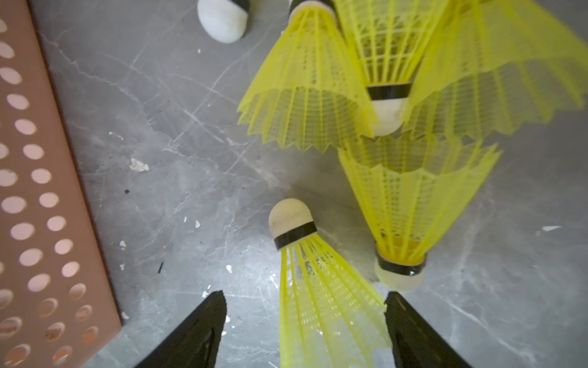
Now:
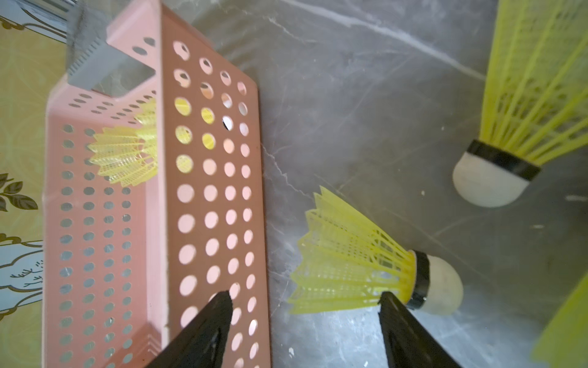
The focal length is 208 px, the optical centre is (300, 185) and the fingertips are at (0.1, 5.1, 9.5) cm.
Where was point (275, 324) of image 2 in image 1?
[100, 226]
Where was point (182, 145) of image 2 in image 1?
out of view
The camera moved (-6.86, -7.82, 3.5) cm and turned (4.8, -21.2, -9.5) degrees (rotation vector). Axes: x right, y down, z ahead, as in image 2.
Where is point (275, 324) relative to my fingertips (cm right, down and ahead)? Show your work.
Same point in image 1: (100, 226)
Lens distortion: small
Corrected for the turn = (100, 226) rotated by (-4.8, 21.2, 9.5) degrees = (207, 212)
Disparity in y = 212 − 324 = -112 px
Pixels from centre = 212 − 185 = 27 px
Depth = (focal length × move down − pixels from centre × move ahead) ÷ disparity = (208 × (-7.82) − 27 × 3.5) ÷ (-112) = (-1626.56 − 94.5) ÷ (-112) = -1721.06 ÷ (-112) = 15.4 cm
Right of the camera ≈ -1.9 cm
Down from the camera ≈ 9.6 cm
Offset = (right, down, depth) − fingertips = (-1.9, 9.6, 15.4) − (0.1, 5.1, 9.5) = (-2.0, 4.5, 5.9) cm
If I closed now, would that point be between the fingertips? no
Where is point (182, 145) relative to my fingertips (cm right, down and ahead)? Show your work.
Same point in image 1: out of view, so can't triangulate
Depth by eye ≈ 10.7 cm
Right of the camera ≈ -6.1 cm
Down from the camera ≈ -1.9 cm
Offset = (right, down, depth) − fingertips = (-6.1, -1.9, 10.7) − (0.1, 5.1, 9.5) = (-6.2, -7.0, 1.2) cm
If I closed now, would that point be between the fingertips? no
